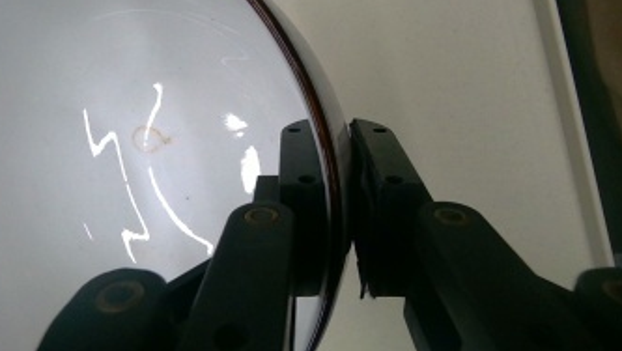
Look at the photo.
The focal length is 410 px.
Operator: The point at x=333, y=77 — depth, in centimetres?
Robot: approximately 23.2 cm
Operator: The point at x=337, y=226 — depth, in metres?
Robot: approximately 0.085 m
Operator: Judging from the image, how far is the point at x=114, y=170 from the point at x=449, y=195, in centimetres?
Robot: approximately 17.0 cm
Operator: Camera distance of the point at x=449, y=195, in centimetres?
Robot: approximately 22.7 cm
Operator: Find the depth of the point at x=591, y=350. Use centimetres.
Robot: approximately 4.8 cm
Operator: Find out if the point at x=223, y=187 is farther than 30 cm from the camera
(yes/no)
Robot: no
